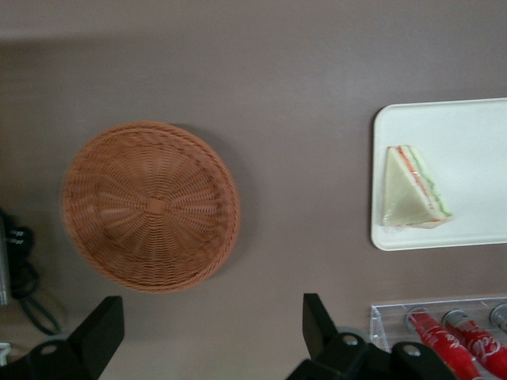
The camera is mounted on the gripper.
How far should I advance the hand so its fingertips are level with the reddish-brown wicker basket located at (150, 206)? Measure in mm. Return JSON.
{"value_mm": 388}
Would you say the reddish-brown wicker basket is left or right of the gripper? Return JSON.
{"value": "left"}
